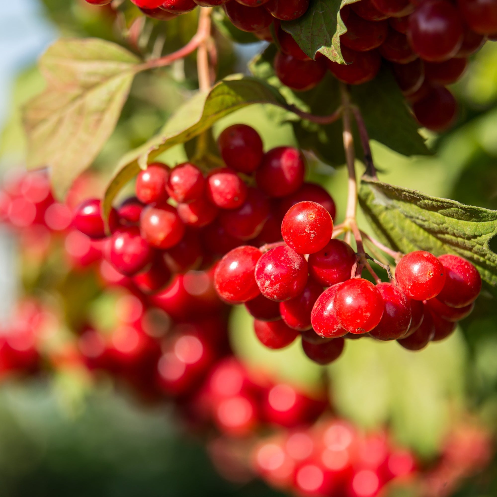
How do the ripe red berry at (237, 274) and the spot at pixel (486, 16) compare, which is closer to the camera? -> The spot at pixel (486, 16).
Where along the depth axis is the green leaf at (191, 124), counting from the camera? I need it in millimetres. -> 145 mm.
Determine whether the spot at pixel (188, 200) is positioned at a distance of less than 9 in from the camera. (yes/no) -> Yes.
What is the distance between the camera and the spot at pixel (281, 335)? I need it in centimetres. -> 15.0 cm.
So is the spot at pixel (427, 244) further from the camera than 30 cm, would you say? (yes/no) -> No.
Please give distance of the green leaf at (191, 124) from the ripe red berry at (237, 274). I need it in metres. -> 0.027 m.
